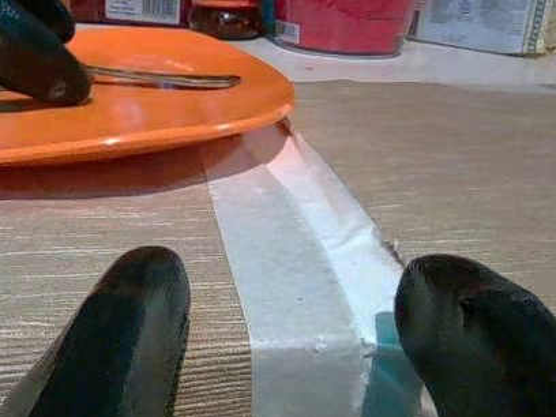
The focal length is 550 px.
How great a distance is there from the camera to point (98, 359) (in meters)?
0.065

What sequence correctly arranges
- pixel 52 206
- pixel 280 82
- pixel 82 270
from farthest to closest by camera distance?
pixel 280 82 → pixel 52 206 → pixel 82 270

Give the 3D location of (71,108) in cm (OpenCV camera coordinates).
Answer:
(-8.0, -3.9, 21.1)

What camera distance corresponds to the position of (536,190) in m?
0.187

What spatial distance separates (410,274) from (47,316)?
7.1cm

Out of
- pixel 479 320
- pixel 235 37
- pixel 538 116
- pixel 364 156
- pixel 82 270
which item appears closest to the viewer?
pixel 479 320

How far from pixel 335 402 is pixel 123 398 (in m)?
0.058

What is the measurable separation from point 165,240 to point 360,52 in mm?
306

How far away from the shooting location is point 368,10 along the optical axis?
38.9 centimetres

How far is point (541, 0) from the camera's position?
1.421 ft

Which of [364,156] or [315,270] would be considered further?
[364,156]

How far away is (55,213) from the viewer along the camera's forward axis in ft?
0.468

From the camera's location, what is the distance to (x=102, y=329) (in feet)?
0.236

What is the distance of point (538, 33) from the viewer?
444 millimetres

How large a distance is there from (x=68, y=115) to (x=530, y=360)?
0.177 m

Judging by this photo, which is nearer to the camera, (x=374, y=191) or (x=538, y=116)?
(x=374, y=191)

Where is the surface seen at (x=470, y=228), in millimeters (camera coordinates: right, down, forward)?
(54, 6, 157)

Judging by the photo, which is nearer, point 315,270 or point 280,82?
point 315,270

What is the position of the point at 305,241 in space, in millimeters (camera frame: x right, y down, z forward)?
(7, 9, 142)

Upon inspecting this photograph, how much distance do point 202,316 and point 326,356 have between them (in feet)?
0.084

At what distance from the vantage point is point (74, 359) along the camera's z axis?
6.5 cm

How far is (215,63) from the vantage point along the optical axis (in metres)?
0.286
